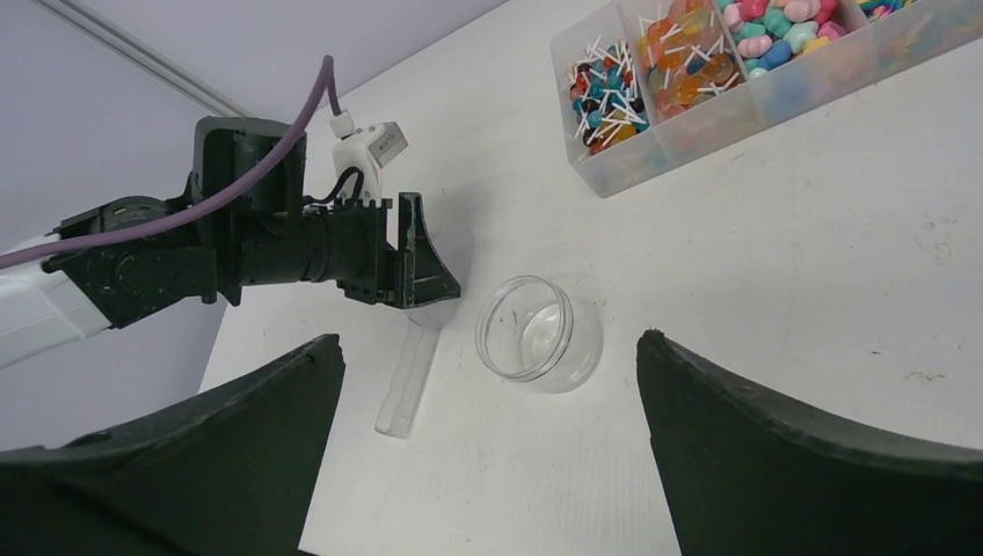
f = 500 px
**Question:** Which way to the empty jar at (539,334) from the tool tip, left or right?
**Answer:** right

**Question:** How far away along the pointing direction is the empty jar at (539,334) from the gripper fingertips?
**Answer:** 16.5 centimetres

